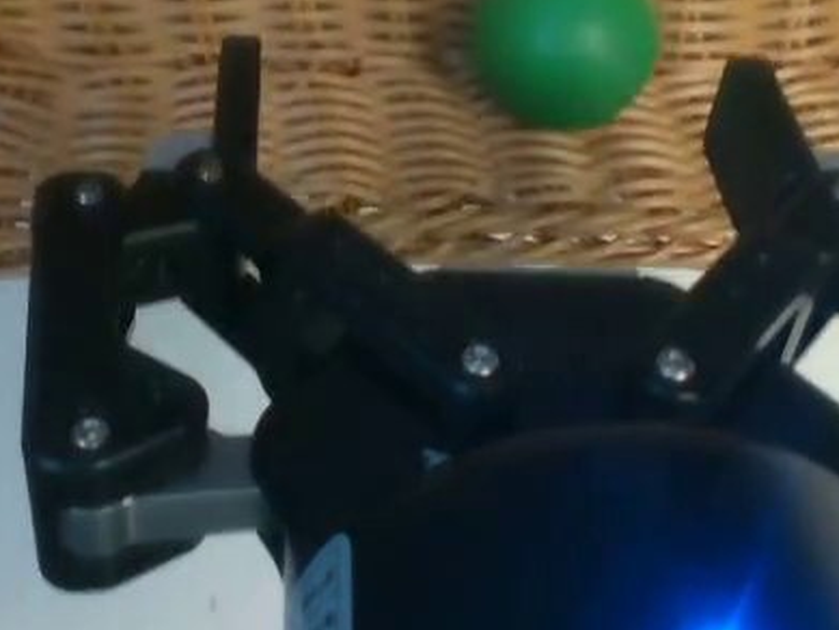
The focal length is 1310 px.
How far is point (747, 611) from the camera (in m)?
0.107
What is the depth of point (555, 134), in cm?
32.4
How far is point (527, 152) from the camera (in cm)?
32.0
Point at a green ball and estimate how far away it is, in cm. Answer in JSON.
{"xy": [568, 37], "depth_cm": 30.5}
